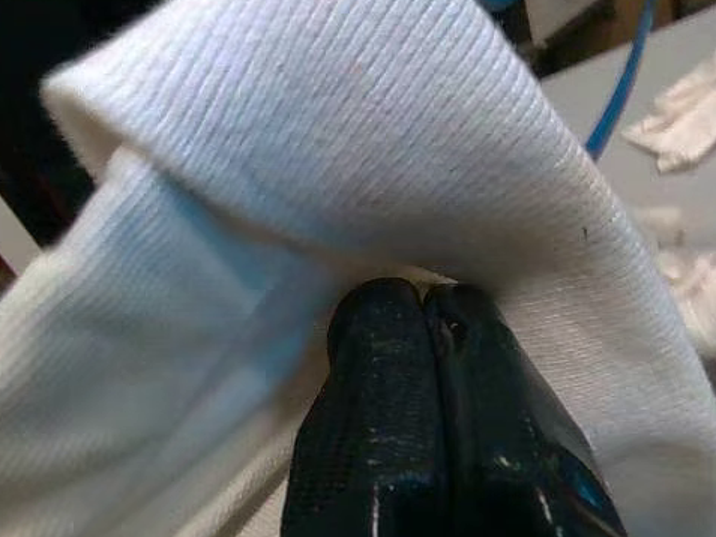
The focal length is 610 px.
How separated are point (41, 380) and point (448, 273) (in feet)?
0.175

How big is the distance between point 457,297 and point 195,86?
0.044 meters

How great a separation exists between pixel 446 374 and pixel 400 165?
0.025 metres

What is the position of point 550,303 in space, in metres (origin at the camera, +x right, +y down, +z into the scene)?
(0.027, 0.005, 0.086)

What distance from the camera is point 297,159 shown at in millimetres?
67

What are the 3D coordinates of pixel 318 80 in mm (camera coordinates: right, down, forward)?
(-4, -20, 64)

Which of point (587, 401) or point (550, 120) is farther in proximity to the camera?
point (587, 401)

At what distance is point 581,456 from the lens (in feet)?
0.205

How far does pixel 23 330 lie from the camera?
0.062m

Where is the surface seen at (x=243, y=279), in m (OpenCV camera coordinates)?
(-0.014, 0.001, 0.076)

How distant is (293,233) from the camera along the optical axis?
0.074m

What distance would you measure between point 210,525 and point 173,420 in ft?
0.088

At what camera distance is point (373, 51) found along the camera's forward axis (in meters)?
0.064

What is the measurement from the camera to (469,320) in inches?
3.04

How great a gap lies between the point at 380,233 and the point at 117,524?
5.8cm

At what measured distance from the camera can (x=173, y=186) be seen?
63mm

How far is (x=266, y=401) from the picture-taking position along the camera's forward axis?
0.326 feet

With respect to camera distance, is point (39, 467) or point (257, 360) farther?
point (257, 360)

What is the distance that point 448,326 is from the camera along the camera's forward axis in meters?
0.078

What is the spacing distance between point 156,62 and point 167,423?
0.049 meters

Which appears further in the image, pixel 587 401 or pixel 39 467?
pixel 587 401
